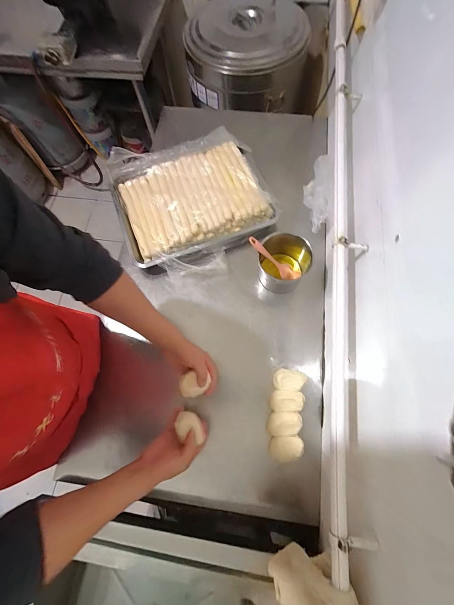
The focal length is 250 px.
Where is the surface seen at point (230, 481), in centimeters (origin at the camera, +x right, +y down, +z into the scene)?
(0.8, 42.5, 59.9)

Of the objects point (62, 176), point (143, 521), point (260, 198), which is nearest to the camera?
point (143, 521)

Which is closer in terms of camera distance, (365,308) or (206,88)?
(365,308)

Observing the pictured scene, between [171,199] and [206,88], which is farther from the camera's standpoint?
[206,88]

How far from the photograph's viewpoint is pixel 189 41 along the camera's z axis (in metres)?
1.066

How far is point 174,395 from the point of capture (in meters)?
0.793

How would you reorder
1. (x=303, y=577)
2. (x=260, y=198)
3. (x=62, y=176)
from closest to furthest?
1. (x=303, y=577)
2. (x=260, y=198)
3. (x=62, y=176)

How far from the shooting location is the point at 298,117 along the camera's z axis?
36.19 inches

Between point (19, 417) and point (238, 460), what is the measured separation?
500 millimetres

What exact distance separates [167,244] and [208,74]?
825mm

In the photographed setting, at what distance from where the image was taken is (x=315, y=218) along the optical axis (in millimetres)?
703

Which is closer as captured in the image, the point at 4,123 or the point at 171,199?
the point at 171,199

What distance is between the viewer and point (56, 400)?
0.397 metres

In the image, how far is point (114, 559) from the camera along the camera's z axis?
483mm

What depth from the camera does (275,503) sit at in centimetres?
55.6

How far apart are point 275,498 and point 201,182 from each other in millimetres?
822

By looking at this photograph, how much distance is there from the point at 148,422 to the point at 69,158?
5.878 feet

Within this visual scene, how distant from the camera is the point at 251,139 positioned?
1055 mm

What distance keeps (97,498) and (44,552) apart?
76mm

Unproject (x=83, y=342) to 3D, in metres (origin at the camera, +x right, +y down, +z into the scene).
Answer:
(-0.305, 0.085, 0.538)

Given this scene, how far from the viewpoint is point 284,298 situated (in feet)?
2.420

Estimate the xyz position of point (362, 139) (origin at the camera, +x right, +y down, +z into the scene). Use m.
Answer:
(0.367, -0.444, 0.686)

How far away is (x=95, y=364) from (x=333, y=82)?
1092 mm
